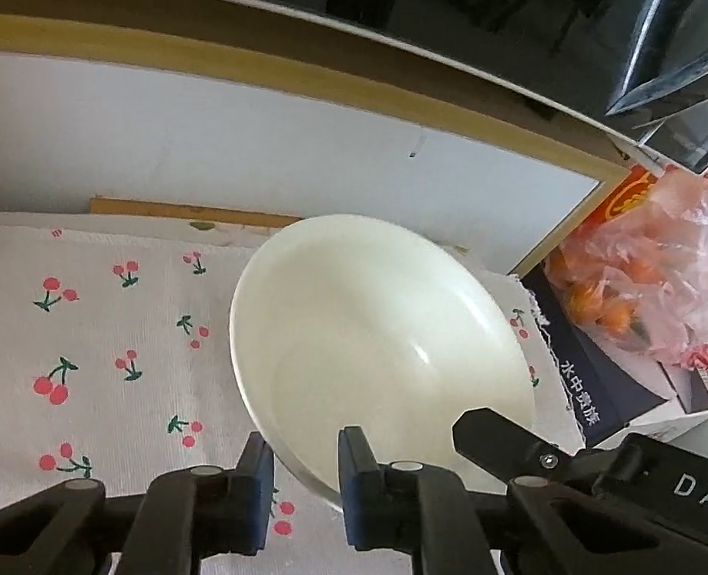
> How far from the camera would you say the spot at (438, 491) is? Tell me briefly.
Seen from the camera, the spot at (438, 491) lies at a depth of 9.5 centimetres.
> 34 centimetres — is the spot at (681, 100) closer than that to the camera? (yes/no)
Yes.
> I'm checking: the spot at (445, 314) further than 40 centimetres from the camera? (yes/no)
No.
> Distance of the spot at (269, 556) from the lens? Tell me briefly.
The spot at (269, 556) is at a depth of 15.7 centimetres.
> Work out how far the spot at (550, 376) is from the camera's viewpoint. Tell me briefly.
The distance between the lens and the spot at (550, 376) is 26.5 centimetres.
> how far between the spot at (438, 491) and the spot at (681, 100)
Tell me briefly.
The straight-line distance between the spot at (438, 491) and the spot at (681, 100) is 17.2 centimetres.
